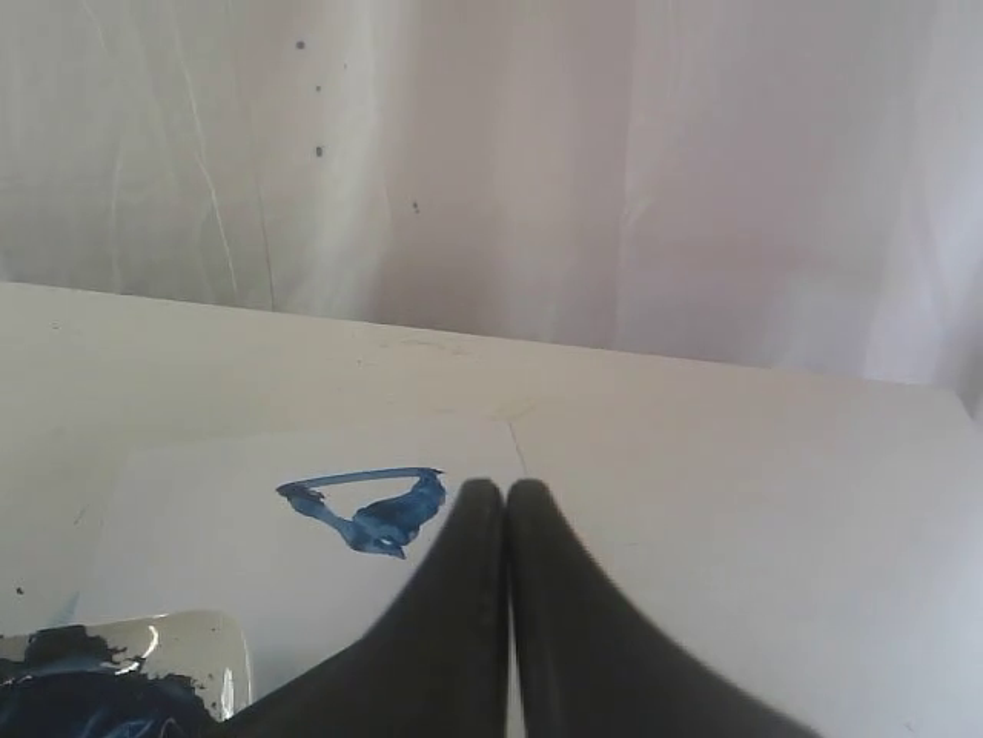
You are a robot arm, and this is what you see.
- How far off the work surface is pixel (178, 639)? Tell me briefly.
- It's 0.018 m up.
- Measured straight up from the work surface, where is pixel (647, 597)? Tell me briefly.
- It's 0.000 m up.
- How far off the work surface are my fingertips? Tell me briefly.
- The tips are 0.292 m up.
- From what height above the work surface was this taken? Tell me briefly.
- It's 0.384 m up.
